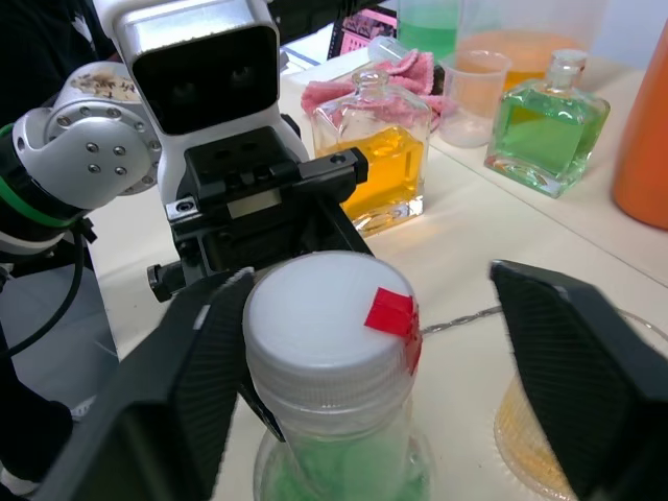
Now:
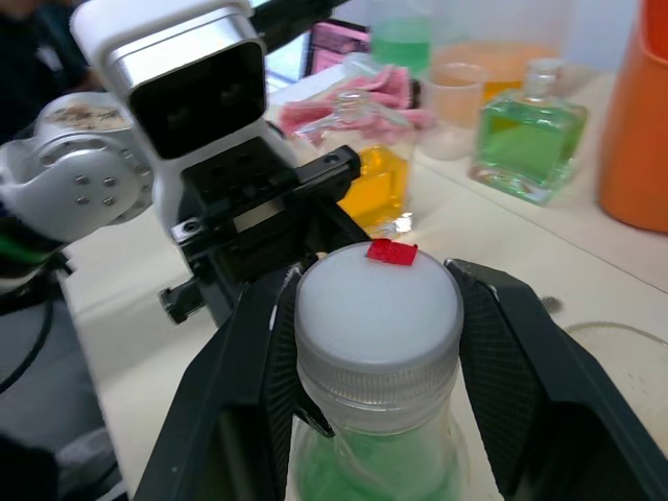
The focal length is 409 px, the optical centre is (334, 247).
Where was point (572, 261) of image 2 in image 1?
[579, 253]
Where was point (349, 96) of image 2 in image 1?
[371, 76]
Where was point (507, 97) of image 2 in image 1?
[529, 87]
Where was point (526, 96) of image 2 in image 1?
[548, 87]
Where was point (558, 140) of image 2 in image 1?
[577, 133]
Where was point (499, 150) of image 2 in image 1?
[517, 140]
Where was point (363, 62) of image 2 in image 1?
[390, 46]
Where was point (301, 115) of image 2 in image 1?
[322, 94]
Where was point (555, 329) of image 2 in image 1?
on the gripper
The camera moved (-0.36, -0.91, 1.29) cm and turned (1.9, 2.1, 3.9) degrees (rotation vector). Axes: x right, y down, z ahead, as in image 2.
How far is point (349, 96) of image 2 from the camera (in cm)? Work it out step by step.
Match in image 1: (371, 76)
Lens distortion: small
Without the rotation = (371, 76) rotated by (-1.9, -2.1, -3.9) degrees = (344, 90)
Disparity in y = 90 - 96 = -6 px, too small to triangulate
Depth by eye ≈ 32.8 cm
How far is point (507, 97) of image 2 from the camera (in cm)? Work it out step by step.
Match in image 1: (529, 87)
Lens distortion: small
Without the rotation = (529, 87) rotated by (-1.9, -2.1, -3.9) degrees = (498, 93)
Disparity in x = 498 - 507 = -9 px, too small to triangulate
Depth by eye ≈ 39.8 cm
